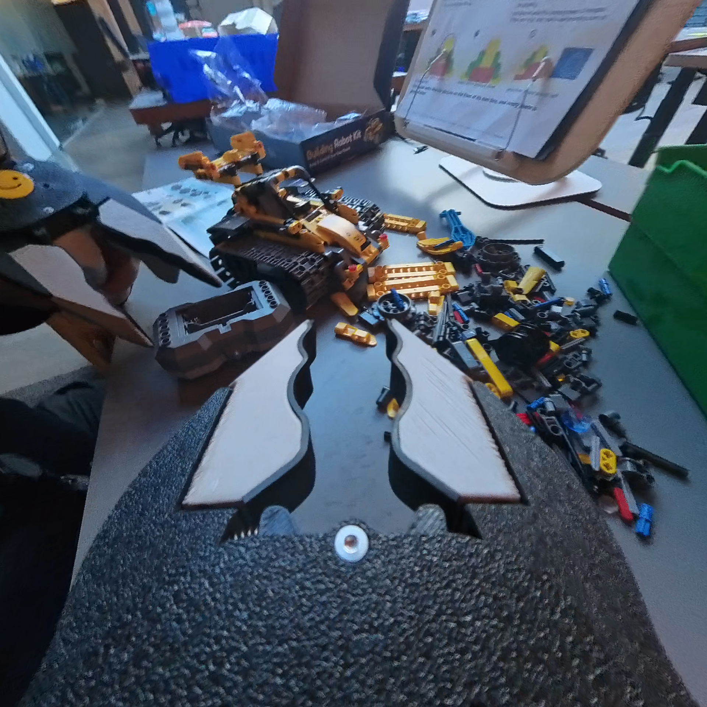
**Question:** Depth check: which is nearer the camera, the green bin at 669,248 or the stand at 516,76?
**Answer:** The green bin.

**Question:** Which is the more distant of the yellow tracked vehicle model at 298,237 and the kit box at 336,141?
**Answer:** The kit box.

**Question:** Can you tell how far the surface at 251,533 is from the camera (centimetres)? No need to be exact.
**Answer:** 7 cm.

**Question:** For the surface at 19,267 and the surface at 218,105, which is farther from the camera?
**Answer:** The surface at 218,105.

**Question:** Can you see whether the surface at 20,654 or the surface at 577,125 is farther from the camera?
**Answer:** The surface at 577,125.

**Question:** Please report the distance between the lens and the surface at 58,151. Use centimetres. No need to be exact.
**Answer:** 393 cm.

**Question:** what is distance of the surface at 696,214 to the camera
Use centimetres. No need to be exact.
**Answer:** 20 cm.

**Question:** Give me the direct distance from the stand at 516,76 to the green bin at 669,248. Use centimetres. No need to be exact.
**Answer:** 26 cm.

